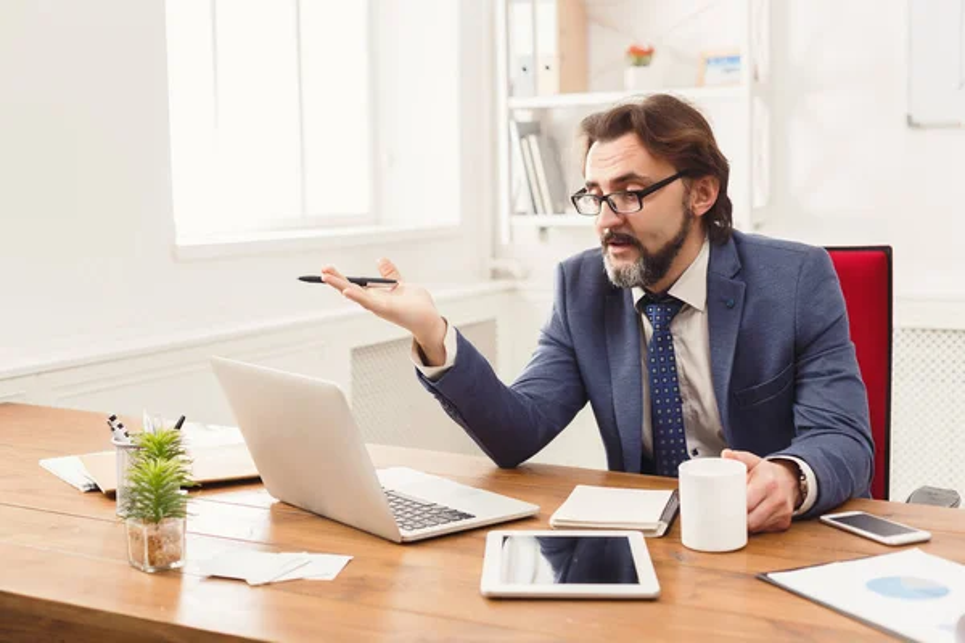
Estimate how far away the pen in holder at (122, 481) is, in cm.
131.2
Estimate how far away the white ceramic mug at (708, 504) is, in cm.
128.3
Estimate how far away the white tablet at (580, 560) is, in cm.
121.8
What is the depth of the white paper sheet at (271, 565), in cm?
125.1
